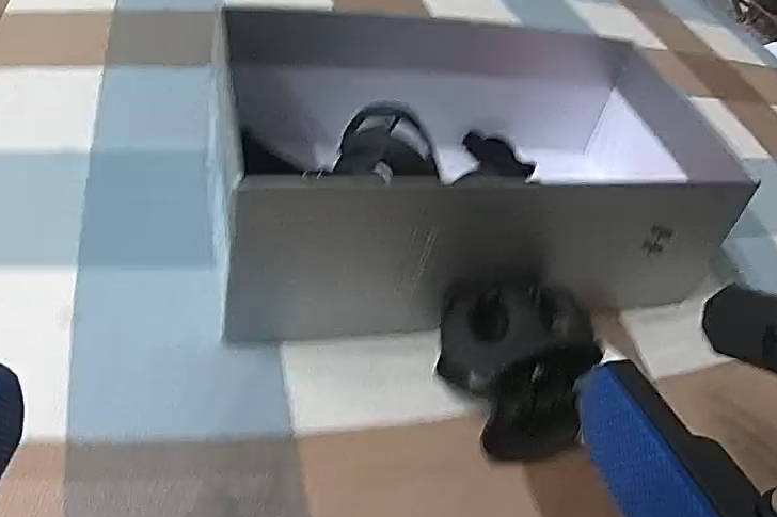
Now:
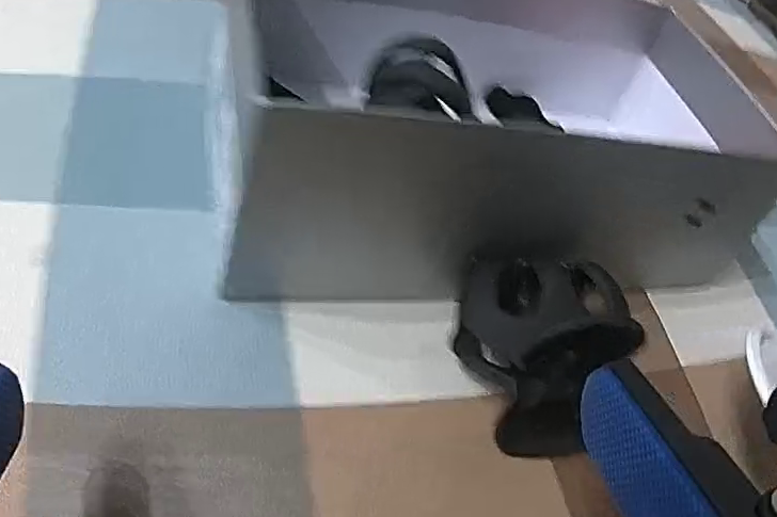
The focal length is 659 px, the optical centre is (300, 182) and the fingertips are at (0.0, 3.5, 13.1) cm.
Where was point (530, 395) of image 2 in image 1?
[506, 411]
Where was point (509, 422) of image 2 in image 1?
[488, 436]
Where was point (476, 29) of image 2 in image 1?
[450, 82]
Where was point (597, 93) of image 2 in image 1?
[569, 129]
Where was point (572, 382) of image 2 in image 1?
[544, 397]
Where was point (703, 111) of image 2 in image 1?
[669, 140]
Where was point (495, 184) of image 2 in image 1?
[462, 232]
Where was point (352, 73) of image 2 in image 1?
[335, 132]
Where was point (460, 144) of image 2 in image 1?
[423, 203]
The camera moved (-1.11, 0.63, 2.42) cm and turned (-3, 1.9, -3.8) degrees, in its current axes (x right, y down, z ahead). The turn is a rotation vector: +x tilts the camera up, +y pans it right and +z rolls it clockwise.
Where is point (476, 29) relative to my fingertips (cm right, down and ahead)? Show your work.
Match in image 1: (450, 82)
Lens distortion: too large to triangulate
Estimated depth: about 23.2 cm
Right of the camera: about 6.5 cm
Down from the camera: about -5.7 cm
From the fingertips = (right, down, depth) - fingertips = (6.5, -5.7, 23.2) - (0.0, 3.5, 13.1) = (6.5, -9.2, 10.1) cm
Between the fingers? no
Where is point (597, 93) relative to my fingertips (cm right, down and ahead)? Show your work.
Match in image 1: (569, 129)
Lens distortion: too large to triangulate
Estimated depth: about 26.1 cm
Right of the camera: about 12.7 cm
Down from the camera: about -3.9 cm
From the fingertips = (right, down, depth) - fingertips = (12.7, -3.9, 26.1) - (0.0, 3.5, 13.1) = (12.7, -7.4, 13.0) cm
Between the fingers? no
